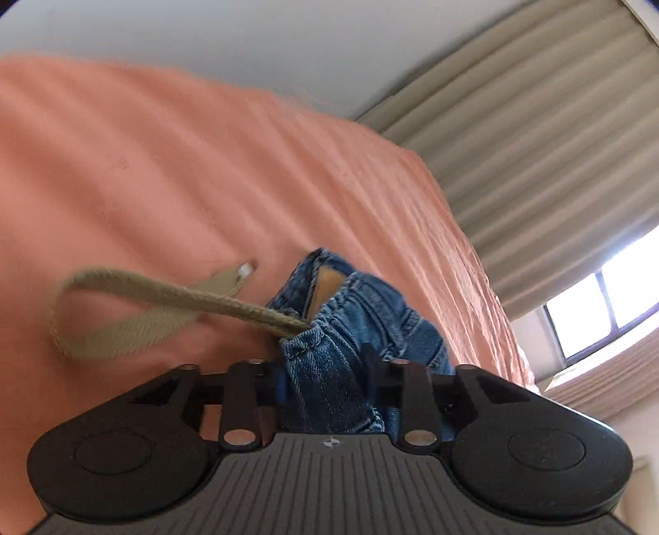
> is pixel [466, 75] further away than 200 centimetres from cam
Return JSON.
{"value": false}
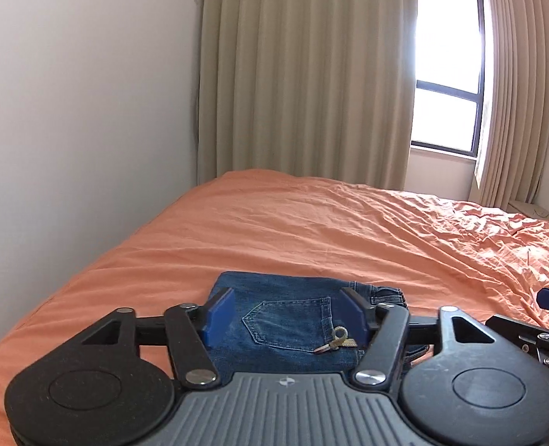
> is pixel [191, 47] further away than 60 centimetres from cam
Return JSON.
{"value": true}
